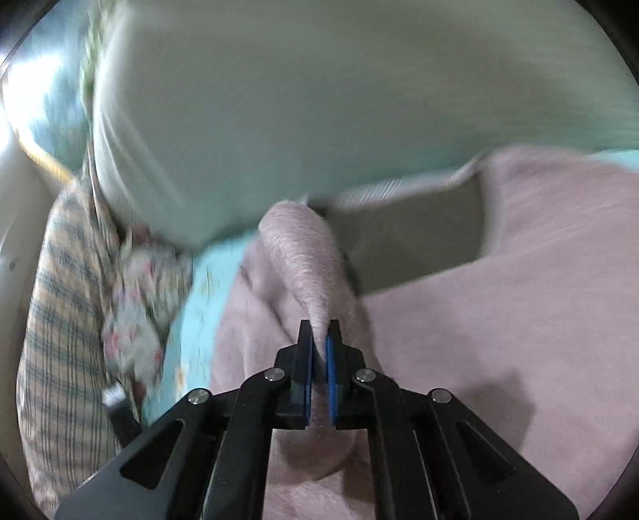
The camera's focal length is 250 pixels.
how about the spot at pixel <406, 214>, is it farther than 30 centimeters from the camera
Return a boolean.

False

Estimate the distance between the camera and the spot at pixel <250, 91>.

It's 17.0 centimeters away.

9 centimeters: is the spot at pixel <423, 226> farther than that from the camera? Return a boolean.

True

